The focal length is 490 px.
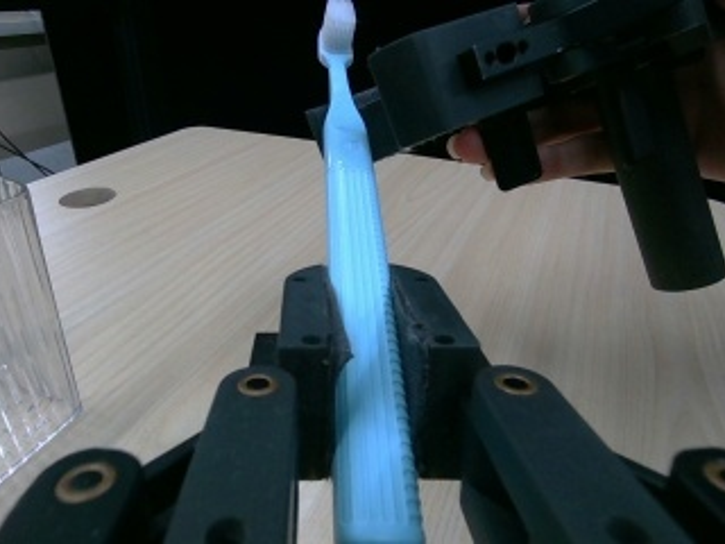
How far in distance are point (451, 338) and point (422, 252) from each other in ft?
0.920

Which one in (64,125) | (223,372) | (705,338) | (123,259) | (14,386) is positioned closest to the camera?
(14,386)

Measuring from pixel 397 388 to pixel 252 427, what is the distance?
0.030 metres

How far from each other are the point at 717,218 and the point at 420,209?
0.244 m

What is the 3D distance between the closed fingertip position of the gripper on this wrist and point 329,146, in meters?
0.055

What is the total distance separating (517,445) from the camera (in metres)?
0.060

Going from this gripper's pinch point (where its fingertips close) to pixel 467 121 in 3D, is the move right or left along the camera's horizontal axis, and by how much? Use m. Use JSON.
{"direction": "right", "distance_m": 0.025}

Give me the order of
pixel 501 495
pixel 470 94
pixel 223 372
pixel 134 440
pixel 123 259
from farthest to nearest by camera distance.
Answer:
pixel 123 259 → pixel 223 372 → pixel 134 440 → pixel 470 94 → pixel 501 495

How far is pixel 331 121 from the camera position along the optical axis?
0.506 ft

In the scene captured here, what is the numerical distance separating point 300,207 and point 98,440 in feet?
0.847

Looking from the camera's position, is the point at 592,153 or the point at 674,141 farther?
the point at 592,153

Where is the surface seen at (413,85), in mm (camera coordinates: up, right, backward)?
(42, 11, -113)

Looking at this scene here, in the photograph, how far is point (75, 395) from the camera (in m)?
0.207

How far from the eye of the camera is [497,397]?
69mm

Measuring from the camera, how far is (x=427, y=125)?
11.5cm

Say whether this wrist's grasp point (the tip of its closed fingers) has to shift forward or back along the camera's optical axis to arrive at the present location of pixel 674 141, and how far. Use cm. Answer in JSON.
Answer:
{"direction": "forward", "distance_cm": 6.5}

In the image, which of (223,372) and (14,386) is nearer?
(14,386)

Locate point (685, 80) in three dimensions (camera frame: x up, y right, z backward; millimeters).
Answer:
(73, 122, -198)

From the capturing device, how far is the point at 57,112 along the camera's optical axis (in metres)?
1.550

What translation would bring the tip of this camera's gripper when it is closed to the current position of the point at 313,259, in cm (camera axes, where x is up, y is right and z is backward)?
(1.6, -3.4, -22.7)

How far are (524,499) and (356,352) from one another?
0.037m

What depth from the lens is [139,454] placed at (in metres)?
0.195

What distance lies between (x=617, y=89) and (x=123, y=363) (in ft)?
0.784

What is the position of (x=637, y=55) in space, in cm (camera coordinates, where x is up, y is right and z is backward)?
(6.2, 7.9, -14.8)

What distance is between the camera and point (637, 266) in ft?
1.158

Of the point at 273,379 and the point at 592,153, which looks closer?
the point at 273,379

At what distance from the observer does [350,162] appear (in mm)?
135
